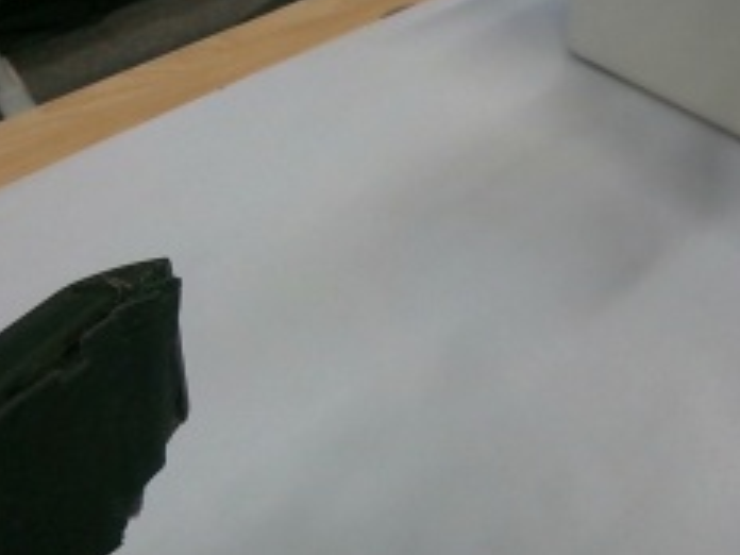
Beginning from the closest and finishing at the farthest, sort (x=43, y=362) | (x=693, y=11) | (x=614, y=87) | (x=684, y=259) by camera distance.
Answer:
(x=43, y=362), (x=684, y=259), (x=693, y=11), (x=614, y=87)

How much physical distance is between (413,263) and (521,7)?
23.1cm

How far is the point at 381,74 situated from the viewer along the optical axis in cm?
40.0

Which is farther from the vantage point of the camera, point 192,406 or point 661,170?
point 661,170

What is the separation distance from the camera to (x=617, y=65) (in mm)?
363

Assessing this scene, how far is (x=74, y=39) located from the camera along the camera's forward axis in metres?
1.804

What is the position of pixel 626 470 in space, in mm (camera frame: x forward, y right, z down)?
(223, 86, 65)

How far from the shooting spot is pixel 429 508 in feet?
0.740

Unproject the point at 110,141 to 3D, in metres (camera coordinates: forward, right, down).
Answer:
(0.384, -0.136, -0.072)

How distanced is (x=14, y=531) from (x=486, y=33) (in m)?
0.407

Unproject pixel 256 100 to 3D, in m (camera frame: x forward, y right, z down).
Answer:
(0.396, -0.062, -0.099)

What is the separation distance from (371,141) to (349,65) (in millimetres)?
76

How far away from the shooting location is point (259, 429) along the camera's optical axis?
0.832 feet

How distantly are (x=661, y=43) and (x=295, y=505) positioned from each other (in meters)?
0.274

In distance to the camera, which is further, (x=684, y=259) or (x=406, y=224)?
(x=406, y=224)

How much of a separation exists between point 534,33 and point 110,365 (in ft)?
1.294

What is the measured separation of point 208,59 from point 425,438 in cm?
33.0

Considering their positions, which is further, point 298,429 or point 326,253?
point 326,253

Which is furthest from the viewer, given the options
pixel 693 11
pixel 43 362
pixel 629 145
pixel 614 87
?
pixel 614 87

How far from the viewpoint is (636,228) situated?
0.971ft

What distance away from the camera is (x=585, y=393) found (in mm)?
245

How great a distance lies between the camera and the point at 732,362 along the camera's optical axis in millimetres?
245

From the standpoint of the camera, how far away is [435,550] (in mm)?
216
